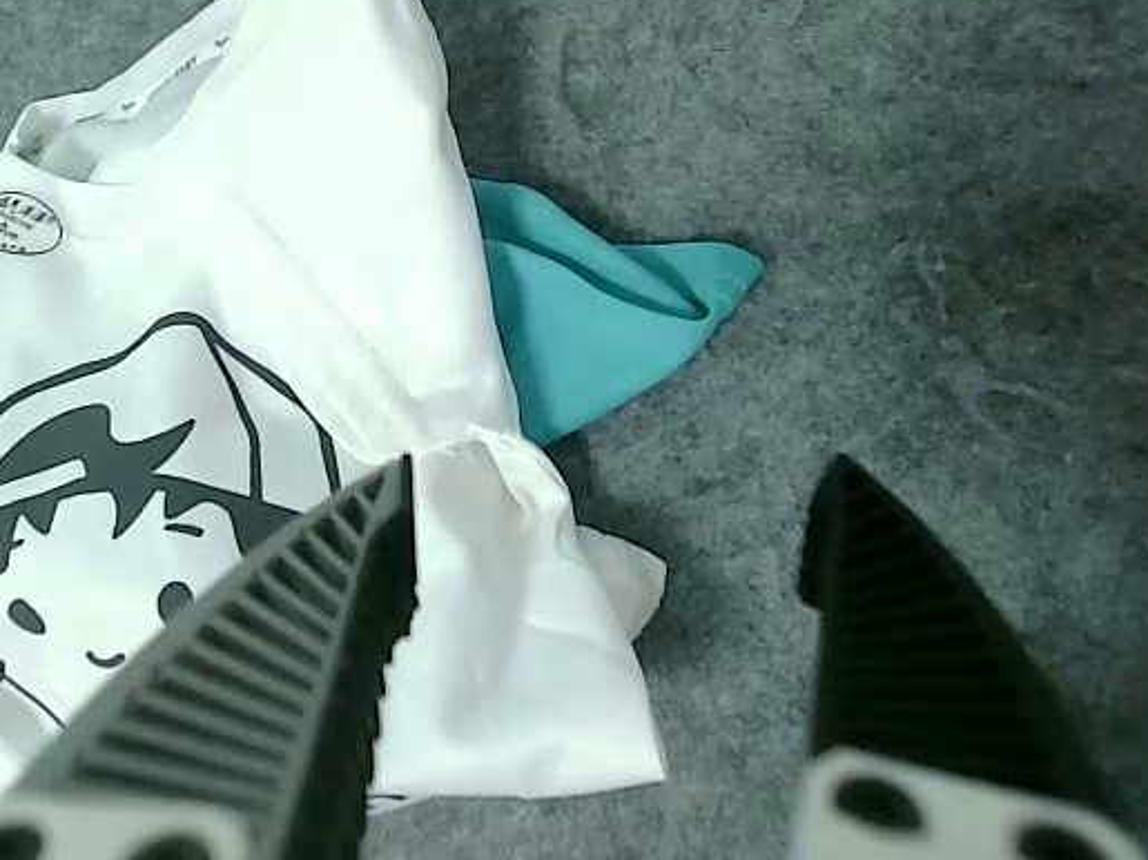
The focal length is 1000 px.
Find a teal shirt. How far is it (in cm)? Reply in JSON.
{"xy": [600, 315], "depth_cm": 27.8}
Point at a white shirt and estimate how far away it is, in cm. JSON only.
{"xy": [146, 437], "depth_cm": 26.6}
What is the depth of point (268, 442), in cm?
26.6
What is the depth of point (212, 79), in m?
0.289
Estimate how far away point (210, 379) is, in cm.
27.6
